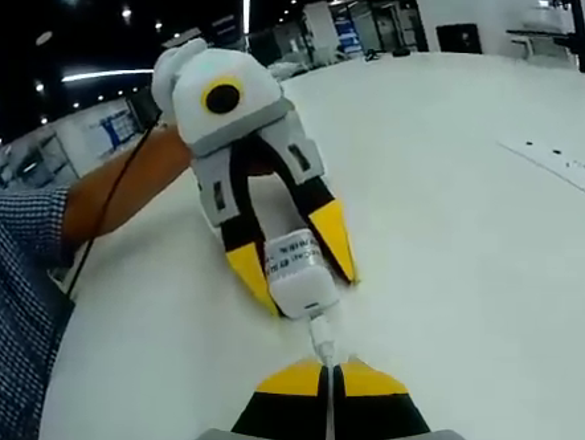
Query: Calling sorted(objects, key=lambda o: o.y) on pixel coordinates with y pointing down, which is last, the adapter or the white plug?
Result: The white plug.
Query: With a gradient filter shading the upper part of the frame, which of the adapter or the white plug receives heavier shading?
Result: The adapter.
